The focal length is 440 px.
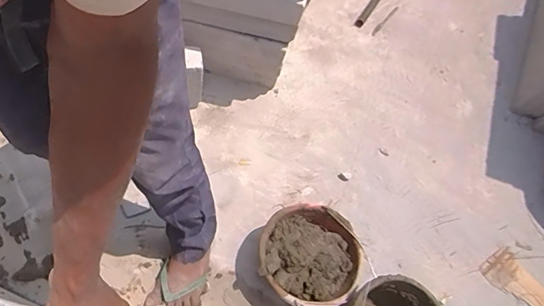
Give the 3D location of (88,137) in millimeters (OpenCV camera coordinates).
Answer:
(-135, -11, 308)

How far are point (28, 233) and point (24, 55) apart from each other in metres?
0.772

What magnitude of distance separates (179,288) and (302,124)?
584 millimetres

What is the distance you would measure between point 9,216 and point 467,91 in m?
1.362

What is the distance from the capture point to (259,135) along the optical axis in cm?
128.1

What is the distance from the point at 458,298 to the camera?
1201mm

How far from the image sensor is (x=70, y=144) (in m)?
0.320

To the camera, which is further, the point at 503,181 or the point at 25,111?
the point at 503,181

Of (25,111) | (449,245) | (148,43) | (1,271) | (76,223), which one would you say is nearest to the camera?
(148,43)

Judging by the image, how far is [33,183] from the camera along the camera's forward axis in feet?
3.607

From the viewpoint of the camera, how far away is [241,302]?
1.088 metres

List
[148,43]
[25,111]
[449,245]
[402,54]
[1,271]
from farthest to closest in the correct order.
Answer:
[402,54] > [449,245] > [1,271] > [25,111] > [148,43]

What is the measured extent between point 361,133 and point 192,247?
2.000 ft

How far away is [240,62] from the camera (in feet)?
4.074

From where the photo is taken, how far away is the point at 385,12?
1.489 meters

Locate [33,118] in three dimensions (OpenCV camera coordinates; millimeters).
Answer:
(-382, -55, 656)

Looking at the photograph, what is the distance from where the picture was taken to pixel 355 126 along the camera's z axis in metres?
1.327

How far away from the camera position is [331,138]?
4.278 feet

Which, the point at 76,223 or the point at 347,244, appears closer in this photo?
the point at 76,223

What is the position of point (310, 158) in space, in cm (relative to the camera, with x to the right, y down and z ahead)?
(10.3, 1.6, 127.2)

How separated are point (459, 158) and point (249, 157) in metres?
0.593

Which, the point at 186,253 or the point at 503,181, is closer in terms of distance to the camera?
the point at 186,253

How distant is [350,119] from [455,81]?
0.365 metres
